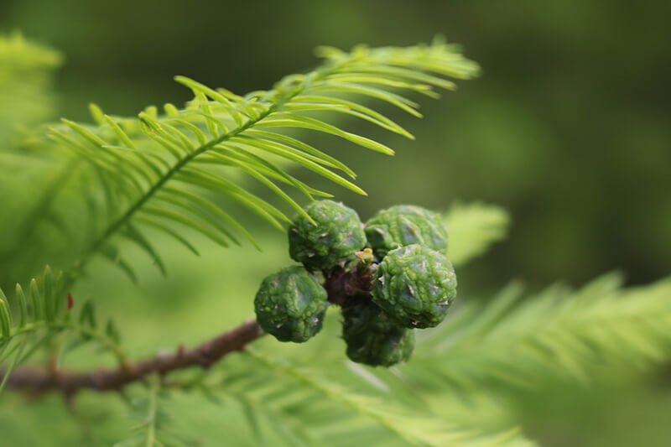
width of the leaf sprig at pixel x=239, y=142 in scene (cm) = 3.4
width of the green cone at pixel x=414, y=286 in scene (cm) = 1.7
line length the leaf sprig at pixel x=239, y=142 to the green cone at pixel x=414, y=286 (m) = 0.046
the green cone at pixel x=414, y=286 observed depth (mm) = 177
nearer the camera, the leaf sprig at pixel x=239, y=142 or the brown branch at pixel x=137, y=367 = leaf sprig
